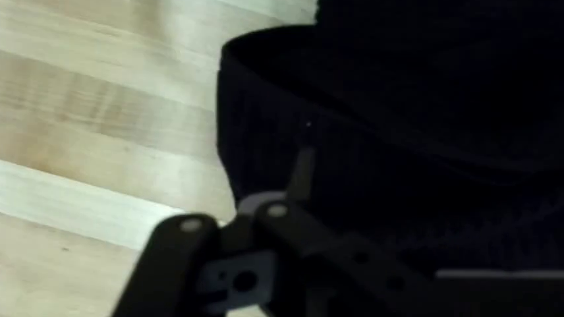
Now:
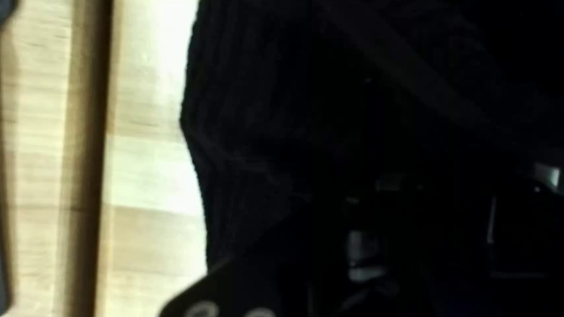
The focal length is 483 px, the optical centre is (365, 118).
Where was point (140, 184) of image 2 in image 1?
out of view
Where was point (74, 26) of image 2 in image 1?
out of view
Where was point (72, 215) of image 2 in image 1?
out of view
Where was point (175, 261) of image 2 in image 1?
out of view
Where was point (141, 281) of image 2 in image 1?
out of view
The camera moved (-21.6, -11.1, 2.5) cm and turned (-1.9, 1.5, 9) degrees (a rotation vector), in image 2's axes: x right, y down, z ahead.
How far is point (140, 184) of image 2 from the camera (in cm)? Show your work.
In image 1: out of view, so can't triangulate
Depth ≈ 17.7 cm
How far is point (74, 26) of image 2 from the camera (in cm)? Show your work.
In image 1: out of view, so can't triangulate
Depth ≈ 16.8 cm
